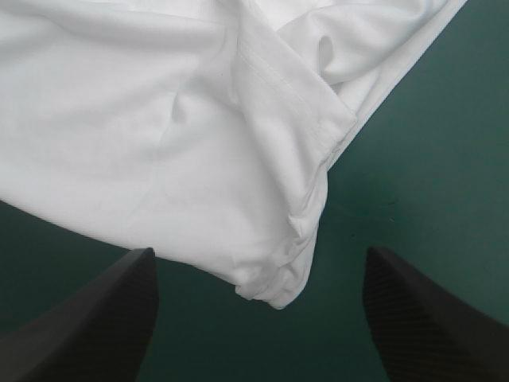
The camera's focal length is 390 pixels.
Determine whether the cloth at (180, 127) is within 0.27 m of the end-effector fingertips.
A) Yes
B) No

A

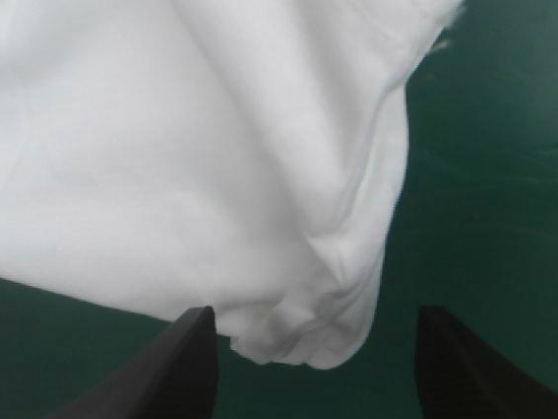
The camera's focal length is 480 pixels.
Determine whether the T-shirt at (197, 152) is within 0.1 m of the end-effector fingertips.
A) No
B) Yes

B

